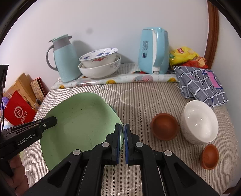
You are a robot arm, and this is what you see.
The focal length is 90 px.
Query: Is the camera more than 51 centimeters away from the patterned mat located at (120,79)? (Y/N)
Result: N
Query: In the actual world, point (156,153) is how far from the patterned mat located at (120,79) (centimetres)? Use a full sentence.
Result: The segment joining point (156,153) and the patterned mat located at (120,79) has a length of 31.2 centimeters.
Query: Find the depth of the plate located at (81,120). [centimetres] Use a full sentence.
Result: The camera sees the plate located at (81,120) at a depth of 16.5 centimeters.
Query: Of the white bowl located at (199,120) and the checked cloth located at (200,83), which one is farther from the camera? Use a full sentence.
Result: Between the white bowl located at (199,120) and the checked cloth located at (200,83), the one that lies farther from the camera is the checked cloth.
